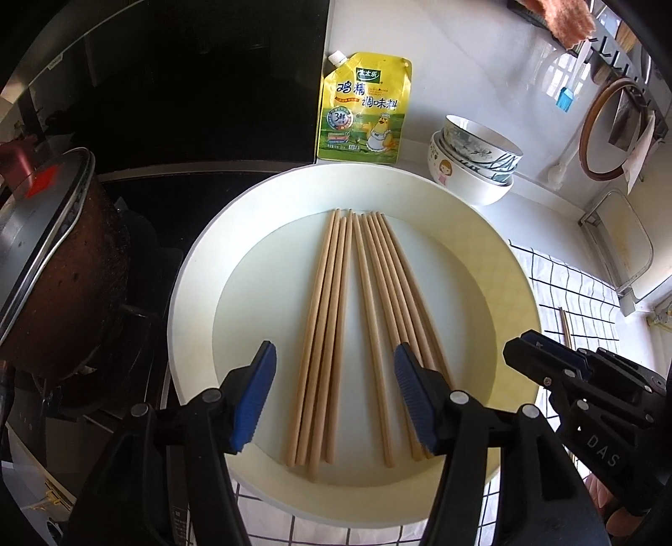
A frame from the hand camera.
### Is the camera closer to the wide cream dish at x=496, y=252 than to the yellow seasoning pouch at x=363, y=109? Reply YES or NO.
YES

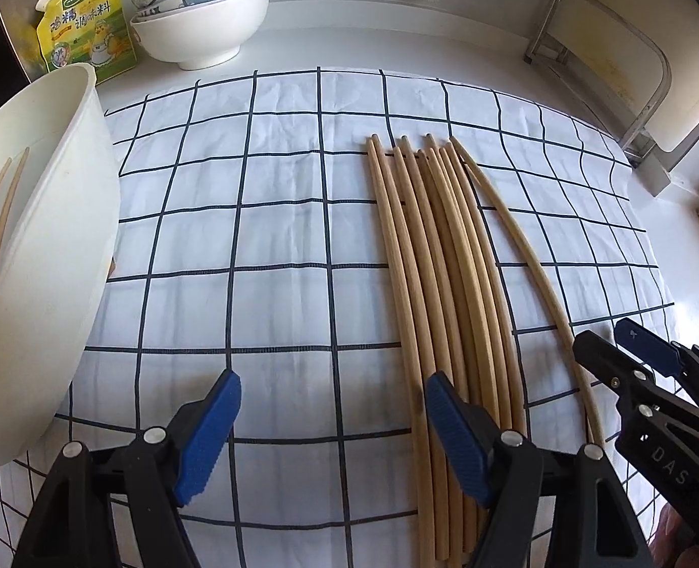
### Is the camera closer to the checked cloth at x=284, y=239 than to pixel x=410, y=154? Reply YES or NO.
YES

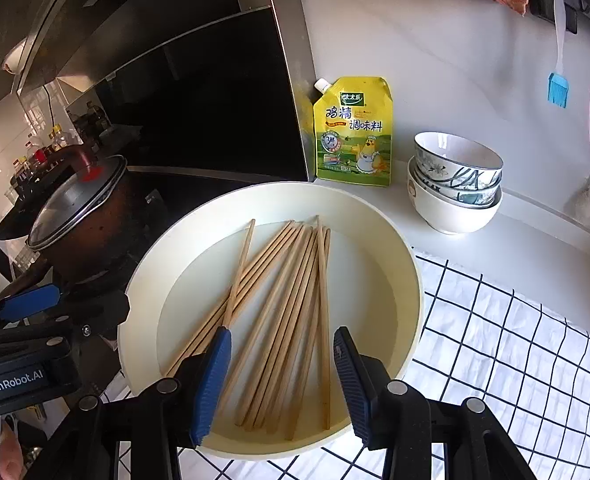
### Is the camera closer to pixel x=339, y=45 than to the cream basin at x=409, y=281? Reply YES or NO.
NO

